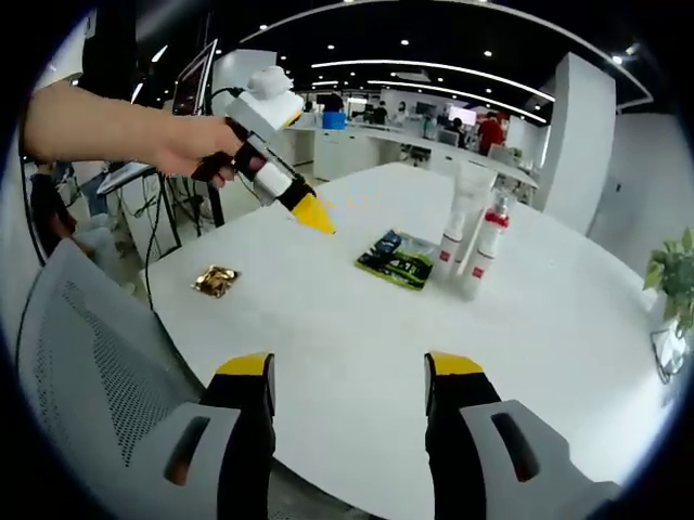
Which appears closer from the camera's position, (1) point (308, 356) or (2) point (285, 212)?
(1) point (308, 356)

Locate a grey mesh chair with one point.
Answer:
(97, 348)

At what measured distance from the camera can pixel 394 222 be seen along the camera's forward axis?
0.506 m

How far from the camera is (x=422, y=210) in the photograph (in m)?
0.580

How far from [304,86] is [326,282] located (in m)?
5.992

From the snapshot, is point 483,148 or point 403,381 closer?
point 403,381

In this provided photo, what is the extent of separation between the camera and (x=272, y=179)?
0.210m

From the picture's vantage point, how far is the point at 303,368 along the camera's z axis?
0.214m

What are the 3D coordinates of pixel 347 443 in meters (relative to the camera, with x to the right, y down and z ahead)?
(-0.002, 0.165, 0.151)

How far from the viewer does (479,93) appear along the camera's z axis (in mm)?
3964

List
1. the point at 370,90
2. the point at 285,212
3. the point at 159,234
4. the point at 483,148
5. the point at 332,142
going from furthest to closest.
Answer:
the point at 370,90, the point at 483,148, the point at 332,142, the point at 159,234, the point at 285,212

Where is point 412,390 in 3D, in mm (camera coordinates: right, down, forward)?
(65, 138, 198)

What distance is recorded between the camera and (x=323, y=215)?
0.238m

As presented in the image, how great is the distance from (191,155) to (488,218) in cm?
36.6

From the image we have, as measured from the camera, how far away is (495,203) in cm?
26.7

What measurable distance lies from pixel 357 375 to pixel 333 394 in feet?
0.109

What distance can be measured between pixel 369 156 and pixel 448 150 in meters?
0.975

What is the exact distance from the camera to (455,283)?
0.343 metres
